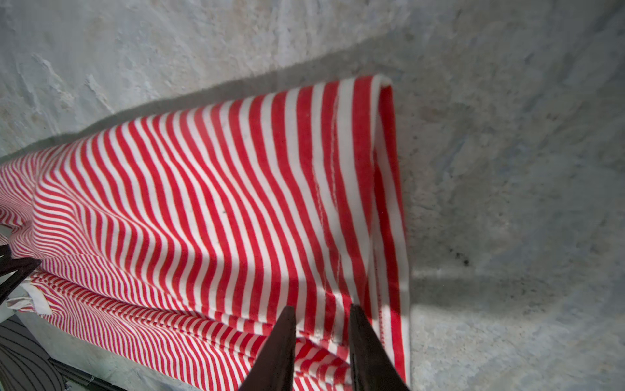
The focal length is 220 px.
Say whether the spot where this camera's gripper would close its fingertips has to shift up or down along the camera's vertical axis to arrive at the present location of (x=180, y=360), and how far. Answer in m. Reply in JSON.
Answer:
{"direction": "down", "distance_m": 0.075}

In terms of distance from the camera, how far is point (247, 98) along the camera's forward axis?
0.087 m

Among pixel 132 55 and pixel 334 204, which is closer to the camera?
pixel 334 204

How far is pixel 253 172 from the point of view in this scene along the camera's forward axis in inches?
3.53

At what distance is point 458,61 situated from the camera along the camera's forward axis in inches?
2.41

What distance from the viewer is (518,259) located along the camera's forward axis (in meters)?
0.074

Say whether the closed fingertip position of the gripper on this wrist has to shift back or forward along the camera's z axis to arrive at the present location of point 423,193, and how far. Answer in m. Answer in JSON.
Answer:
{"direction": "back", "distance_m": 0.017}

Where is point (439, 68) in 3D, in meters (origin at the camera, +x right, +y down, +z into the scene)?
(0.035, -0.033, 0.063)

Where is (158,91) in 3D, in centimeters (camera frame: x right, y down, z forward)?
(-7.5, -4.4, 10.3)

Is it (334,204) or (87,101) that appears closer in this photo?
(334,204)

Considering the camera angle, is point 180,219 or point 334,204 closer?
point 334,204

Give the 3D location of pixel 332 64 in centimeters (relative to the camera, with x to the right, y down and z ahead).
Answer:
(0.5, -4.0, 7.3)

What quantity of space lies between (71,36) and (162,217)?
0.096 m

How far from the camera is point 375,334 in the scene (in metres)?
0.068

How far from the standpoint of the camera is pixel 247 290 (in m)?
0.120

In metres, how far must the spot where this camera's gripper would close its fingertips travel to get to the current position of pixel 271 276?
0.031

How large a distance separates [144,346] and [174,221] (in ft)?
0.516

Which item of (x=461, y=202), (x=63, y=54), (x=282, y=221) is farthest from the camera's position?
(x=63, y=54)

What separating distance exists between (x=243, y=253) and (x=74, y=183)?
11.8cm

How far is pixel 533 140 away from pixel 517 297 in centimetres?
5.3

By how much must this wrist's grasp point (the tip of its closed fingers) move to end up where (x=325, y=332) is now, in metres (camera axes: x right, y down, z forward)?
(0.004, 0.009, 0.005)

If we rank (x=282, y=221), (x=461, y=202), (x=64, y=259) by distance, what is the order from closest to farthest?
(x=461, y=202), (x=282, y=221), (x=64, y=259)

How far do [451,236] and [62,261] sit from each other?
0.307m

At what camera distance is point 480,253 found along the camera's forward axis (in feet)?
0.255

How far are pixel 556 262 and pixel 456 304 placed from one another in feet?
0.115

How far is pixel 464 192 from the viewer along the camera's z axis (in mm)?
73

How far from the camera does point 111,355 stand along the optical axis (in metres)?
0.293
